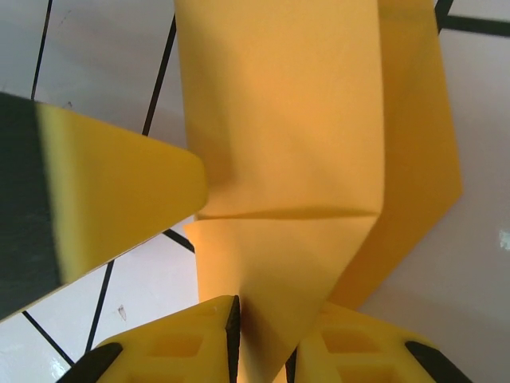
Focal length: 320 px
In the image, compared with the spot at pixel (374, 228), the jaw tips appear lower.
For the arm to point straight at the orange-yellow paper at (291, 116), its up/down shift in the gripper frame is 5.3 cm up.
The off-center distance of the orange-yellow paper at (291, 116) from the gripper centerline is 0.8 cm to the right.
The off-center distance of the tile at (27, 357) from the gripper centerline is 14.6 cm to the left.
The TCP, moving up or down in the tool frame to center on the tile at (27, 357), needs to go 10.8 cm down.
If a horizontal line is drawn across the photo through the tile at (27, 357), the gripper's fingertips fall above it.
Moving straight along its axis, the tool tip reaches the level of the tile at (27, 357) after 6.3 cm.
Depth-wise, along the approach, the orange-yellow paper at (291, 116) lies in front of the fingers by 1.8 cm.
